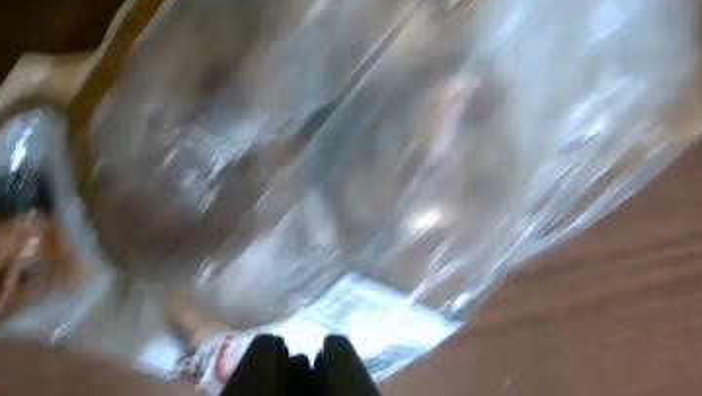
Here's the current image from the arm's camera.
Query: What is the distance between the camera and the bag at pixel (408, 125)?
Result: about 12.1 centimetres
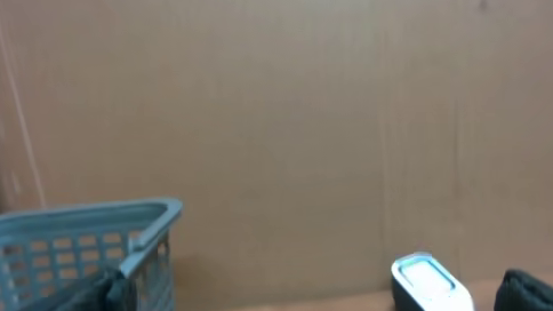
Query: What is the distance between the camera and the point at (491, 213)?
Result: about 68.3 centimetres
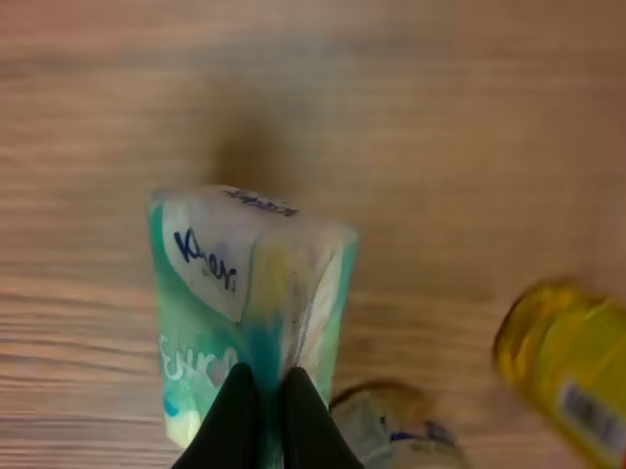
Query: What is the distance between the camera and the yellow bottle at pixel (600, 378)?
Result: about 17.3 centimetres
